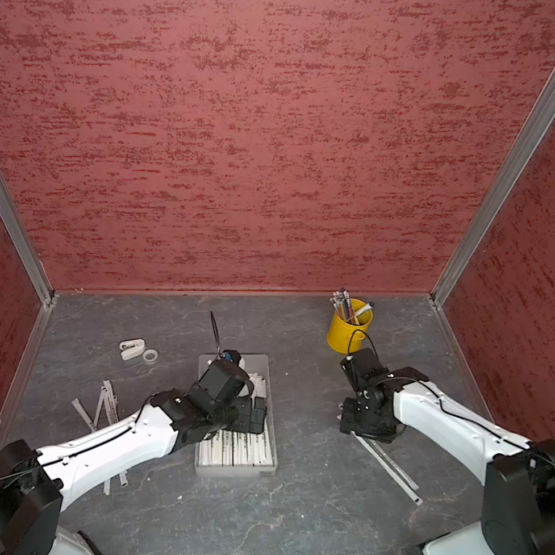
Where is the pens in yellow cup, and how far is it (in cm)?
(339, 300), 97.7 cm
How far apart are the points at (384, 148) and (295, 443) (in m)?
0.694
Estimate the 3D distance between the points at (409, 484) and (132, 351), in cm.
72.2
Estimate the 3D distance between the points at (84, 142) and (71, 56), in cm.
16.7
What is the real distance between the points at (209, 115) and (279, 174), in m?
0.209
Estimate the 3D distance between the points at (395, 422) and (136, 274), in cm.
80.9
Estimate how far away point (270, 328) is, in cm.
115.2
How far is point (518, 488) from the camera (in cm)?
43.8
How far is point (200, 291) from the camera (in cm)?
126.5
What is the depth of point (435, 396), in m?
0.589
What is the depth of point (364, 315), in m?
1.057
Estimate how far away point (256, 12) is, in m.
0.723
